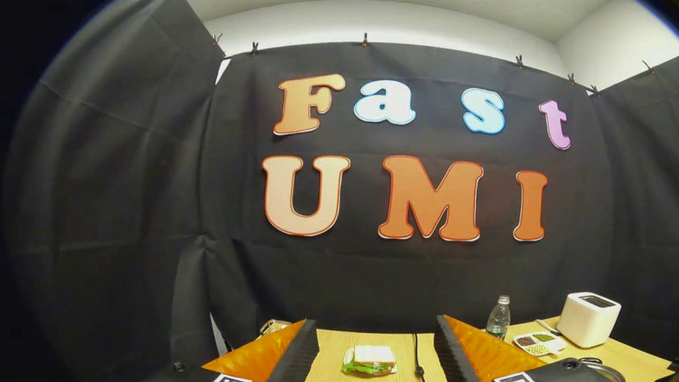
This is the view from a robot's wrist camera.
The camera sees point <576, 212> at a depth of 67.5 centimeters.
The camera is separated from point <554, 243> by 67.7 centimeters.
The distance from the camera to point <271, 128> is 90.7 centimeters.
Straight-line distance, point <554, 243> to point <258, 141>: 123.2 centimeters.
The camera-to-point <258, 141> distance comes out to 90.5 centimeters.
